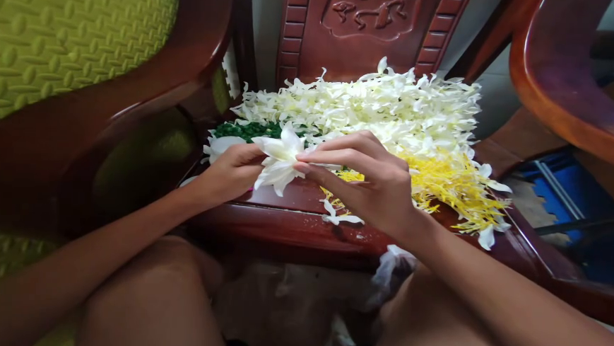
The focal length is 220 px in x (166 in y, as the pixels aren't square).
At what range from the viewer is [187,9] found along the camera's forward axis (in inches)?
14.67

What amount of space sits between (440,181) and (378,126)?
0.654ft

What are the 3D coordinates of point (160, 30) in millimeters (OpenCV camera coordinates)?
(-299, -382, 369)

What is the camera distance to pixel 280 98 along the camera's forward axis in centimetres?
52.3

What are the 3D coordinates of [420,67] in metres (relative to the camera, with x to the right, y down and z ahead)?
(0.277, -0.338, 0.513)

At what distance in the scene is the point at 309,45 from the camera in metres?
0.49

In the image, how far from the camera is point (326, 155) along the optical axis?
0.18 meters

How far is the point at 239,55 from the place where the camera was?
1.743ft

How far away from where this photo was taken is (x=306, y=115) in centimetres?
54.6

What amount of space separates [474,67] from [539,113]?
0.27m

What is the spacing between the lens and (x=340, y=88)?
1.675 ft

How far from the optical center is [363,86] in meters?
0.50

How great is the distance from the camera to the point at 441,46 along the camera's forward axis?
478mm

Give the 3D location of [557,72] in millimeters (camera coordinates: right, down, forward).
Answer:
(454, -242, 402)

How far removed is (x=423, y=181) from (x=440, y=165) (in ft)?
0.19
